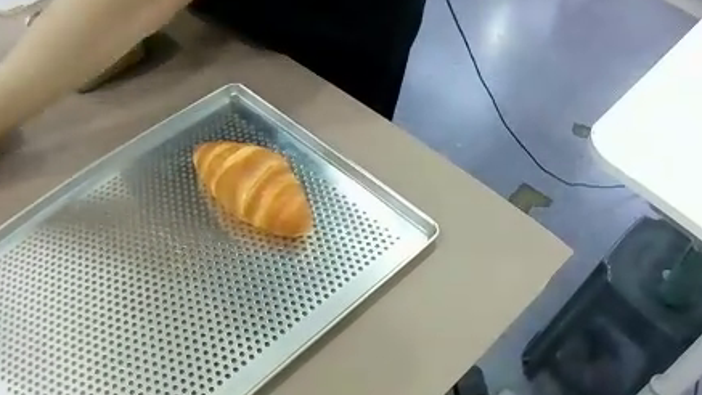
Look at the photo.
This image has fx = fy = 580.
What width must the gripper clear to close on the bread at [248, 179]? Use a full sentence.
The bread at [248, 179] is approximately 6.6 cm in width.
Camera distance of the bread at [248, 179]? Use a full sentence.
From the viewpoint of this photo, the bread at [248, 179] is 49.6 cm away.
